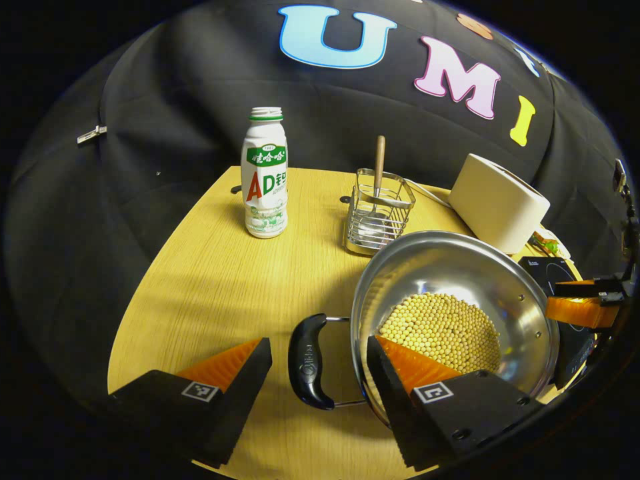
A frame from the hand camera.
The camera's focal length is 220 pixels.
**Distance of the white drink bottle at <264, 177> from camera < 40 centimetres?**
yes

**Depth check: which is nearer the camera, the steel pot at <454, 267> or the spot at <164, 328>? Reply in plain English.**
Depth-wise, of the steel pot at <454, 267> and the spot at <164, 328>, the nearer is the spot at <164, 328>.

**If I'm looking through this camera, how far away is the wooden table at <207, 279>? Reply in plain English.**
Measured from the camera, the wooden table at <207, 279> is 22.3 centimetres away.

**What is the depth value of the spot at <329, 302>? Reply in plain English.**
Along the camera's viewing axis, the spot at <329, 302> is 22.6 centimetres out.

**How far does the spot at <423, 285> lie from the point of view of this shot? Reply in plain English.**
From where the picture was taken, the spot at <423, 285> is about 23.9 centimetres away.

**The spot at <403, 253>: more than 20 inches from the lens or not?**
no

